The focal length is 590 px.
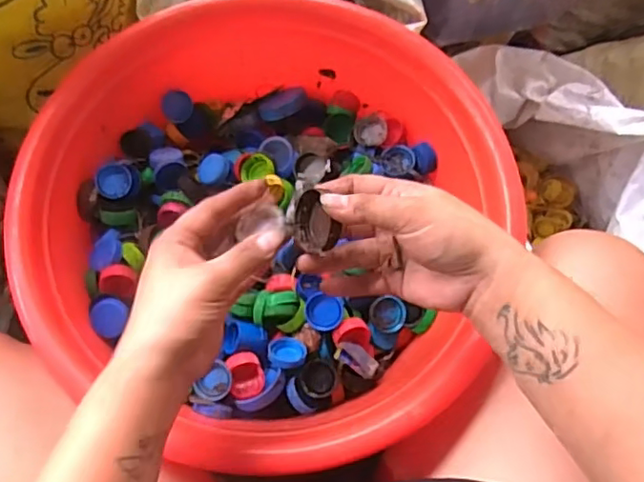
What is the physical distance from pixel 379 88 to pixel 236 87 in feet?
0.460

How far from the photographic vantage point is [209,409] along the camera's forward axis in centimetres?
45.4

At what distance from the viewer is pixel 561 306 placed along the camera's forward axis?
0.326m

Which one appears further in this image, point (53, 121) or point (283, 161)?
point (283, 161)

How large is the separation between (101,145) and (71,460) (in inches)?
12.22

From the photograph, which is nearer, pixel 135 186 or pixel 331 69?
pixel 135 186

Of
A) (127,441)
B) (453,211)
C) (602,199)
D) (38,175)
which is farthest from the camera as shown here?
(602,199)

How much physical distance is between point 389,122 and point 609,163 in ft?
1.116

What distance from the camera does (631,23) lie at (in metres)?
0.941

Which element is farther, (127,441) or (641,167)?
(641,167)

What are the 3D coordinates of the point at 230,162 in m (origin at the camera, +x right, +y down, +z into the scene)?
(-0.085, -0.072, 0.534)

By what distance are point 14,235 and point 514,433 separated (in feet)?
1.279

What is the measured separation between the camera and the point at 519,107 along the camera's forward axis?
2.399ft

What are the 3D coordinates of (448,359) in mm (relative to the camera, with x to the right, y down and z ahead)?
(91, 86, 434)

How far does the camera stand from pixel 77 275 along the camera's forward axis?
1.569ft

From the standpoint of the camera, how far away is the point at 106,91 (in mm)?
486

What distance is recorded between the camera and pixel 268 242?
0.344 m

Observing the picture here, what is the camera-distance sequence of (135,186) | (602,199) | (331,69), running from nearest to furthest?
(135,186)
(331,69)
(602,199)

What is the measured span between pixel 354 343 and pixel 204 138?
257mm

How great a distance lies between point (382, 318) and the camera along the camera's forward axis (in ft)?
1.681

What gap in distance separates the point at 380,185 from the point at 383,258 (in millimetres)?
49

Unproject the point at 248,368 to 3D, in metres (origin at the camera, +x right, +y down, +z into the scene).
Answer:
(-0.061, 0.104, 0.479)

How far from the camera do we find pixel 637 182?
0.692 metres
